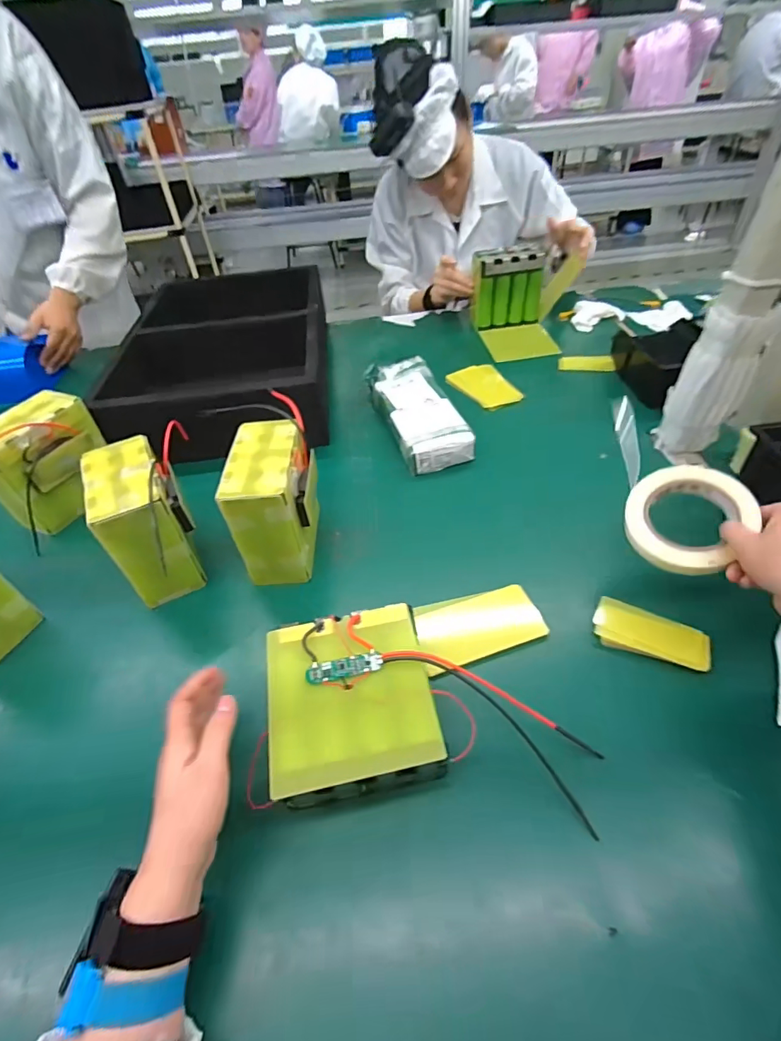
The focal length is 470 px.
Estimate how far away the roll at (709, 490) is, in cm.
48.7
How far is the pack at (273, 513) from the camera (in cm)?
57.8
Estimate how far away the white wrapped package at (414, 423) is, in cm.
79.1
